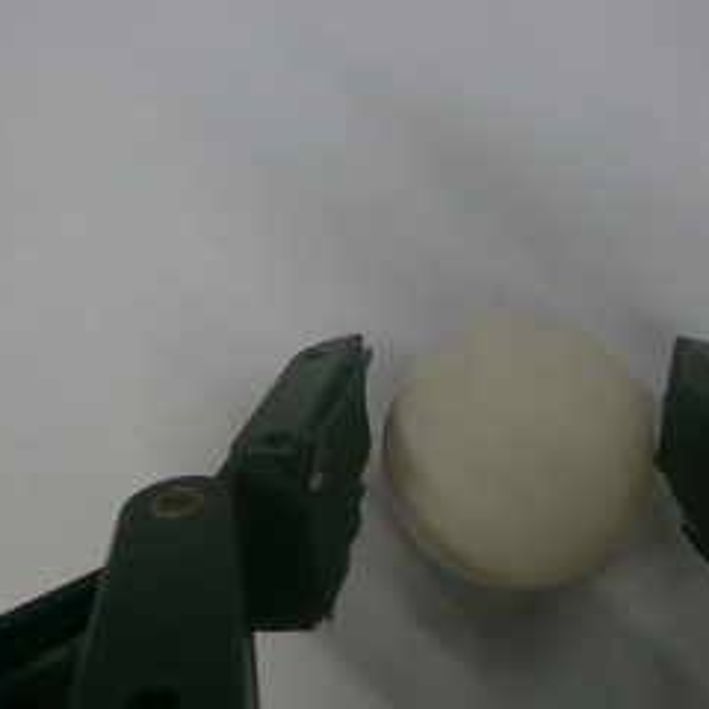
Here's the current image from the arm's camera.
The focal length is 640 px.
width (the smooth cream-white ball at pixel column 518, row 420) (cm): 3.3
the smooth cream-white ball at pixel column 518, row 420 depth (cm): 7.7
